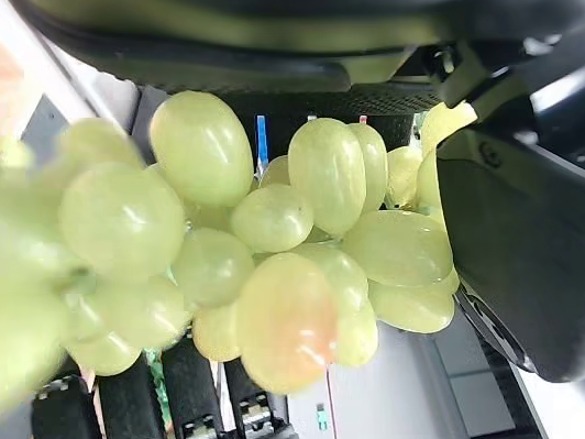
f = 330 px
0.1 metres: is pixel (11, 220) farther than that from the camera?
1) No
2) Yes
1

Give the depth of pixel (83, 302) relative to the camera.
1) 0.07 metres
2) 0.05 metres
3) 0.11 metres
1

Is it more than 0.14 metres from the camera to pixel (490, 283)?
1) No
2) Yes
1

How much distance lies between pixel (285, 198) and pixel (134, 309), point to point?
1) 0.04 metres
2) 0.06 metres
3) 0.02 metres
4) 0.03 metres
1

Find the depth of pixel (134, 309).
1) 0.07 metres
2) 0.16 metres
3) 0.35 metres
1

